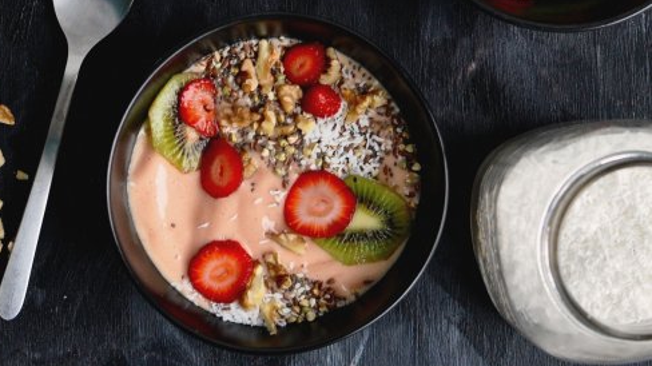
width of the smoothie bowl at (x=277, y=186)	15 cm
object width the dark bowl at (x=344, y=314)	15 cm
